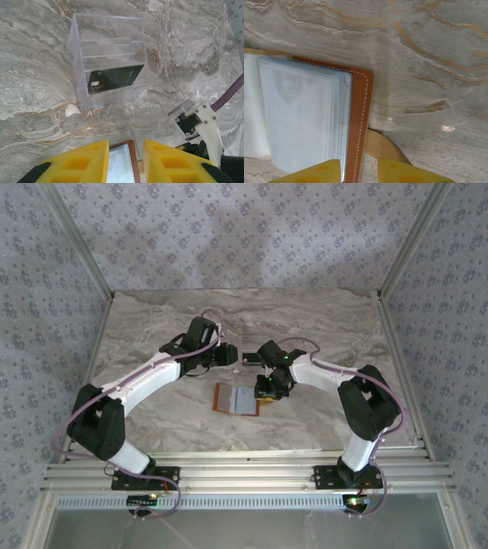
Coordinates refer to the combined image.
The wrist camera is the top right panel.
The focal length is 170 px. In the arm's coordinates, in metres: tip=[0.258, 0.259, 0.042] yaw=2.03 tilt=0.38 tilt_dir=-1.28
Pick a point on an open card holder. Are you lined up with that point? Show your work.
Open card holder: pixel (361, 111)
Going straight down, the gripper lands at: (373, 139)
Gap right in the image: about -0.008 m
Gap up in the image: about 0.023 m
Image right, in the arm's axes = (cos(yaw), sin(yaw)) = (cos(2.03), sin(2.03)) = (-0.443, 0.896)
Image up, in the arm's axes = (-sin(yaw), cos(yaw)) = (-0.896, -0.443)
Move = gap right * image right + gap up * image up = -0.008 * (-0.443, 0.896) + 0.023 * (-0.896, -0.443) = (-0.017, -0.017) m
New position = tip + move = (0.258, 0.259) + (-0.017, -0.017) = (0.241, 0.242) m
Distance to move = sqrt((-0.017)^2 + (-0.017)^2) = 0.024 m
Lined up (within 0.02 m)? 0.024 >= 0.02, so no
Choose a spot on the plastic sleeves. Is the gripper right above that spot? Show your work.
Plastic sleeves: pixel (301, 115)
Going straight down, the gripper lands at: (373, 139)
Gap right in the image: about -0.048 m
Gap up in the image: about 0.017 m
Image right, in the arm's axes = (cos(yaw), sin(yaw)) = (cos(2.03), sin(2.03)) = (-0.443, 0.896)
Image up, in the arm's axes = (-sin(yaw), cos(yaw)) = (-0.896, -0.443)
Move = gap right * image right + gap up * image up = -0.048 * (-0.443, 0.896) + 0.017 * (-0.896, -0.443) = (0.006, -0.051) m
New position = tip + move = (0.258, 0.259) + (0.006, -0.051) = (0.264, 0.208) m
Distance to move = sqrt(0.006^2 + (-0.051)^2) = 0.051 m
Lined up (within 0.02 m)? 0.051 >= 0.02, so no
